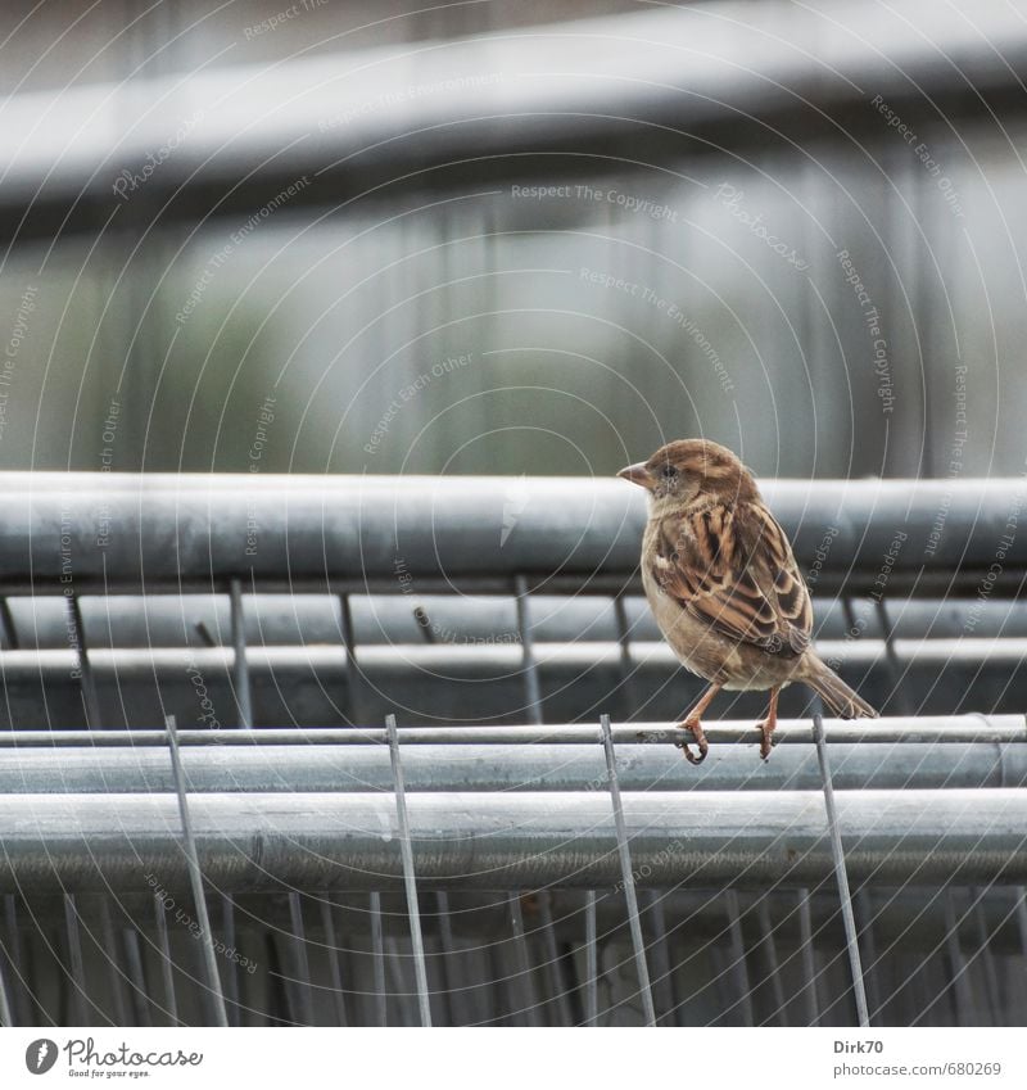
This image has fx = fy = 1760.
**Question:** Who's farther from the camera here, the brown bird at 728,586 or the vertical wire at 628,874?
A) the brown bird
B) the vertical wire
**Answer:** A

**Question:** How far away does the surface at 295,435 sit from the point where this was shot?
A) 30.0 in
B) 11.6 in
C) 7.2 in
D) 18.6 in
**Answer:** A

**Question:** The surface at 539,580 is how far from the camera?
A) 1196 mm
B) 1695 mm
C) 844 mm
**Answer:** C

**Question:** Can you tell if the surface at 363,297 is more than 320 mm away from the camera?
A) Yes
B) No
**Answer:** A

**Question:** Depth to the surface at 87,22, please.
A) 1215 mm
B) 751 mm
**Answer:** B

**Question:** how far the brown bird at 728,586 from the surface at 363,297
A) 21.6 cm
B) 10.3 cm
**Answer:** A

